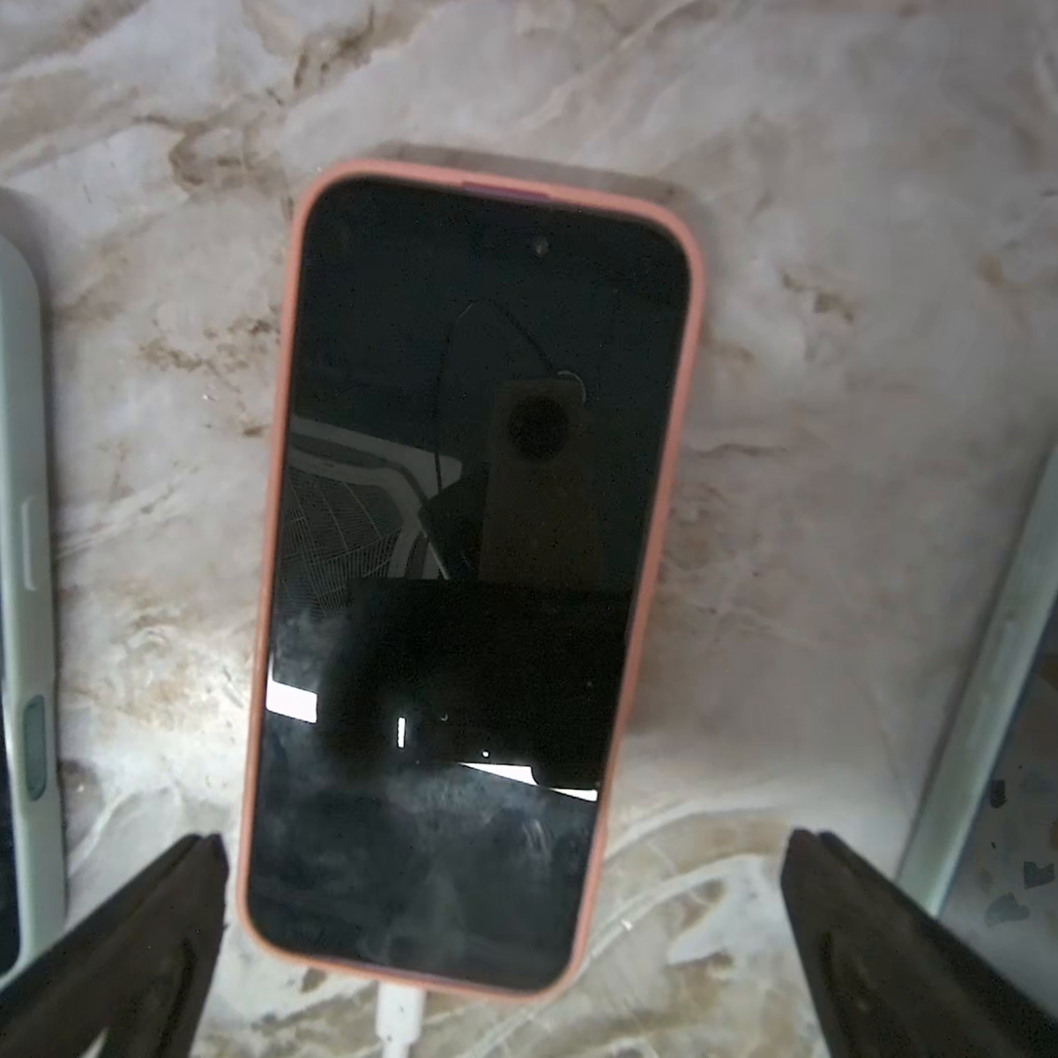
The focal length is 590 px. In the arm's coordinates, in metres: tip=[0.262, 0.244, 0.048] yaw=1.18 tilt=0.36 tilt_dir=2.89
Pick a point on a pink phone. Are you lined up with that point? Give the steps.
Pink phone: at (476, 550)
Where the gripper would land: (522, 785)
Gap right in the picture ~ -0.009 m
Gap up in the picture ~ 0.044 m
Picture right, in the arm's axes = (cos(yaw), sin(yaw)) = (cos(1.18), sin(1.18)) = (0.381, 0.925)
Picture up, in the arm's axes = (-sin(yaw), cos(yaw)) = (-0.925, 0.381)
Move = gap right * picture right + gap up * picture up = -0.009 * (0.381, 0.925) + 0.044 * (-0.925, 0.381) = (-0.044, 0.008) m
Target = tip + move = (0.262, 0.244) + (-0.044, 0.008) = (0.218, 0.252) m
Distance to move = sqrt((-0.044)**2 + 0.008**2) = 0.045 m
Lined up (within 0.02 m)? 0.045 >= 0.02, so no
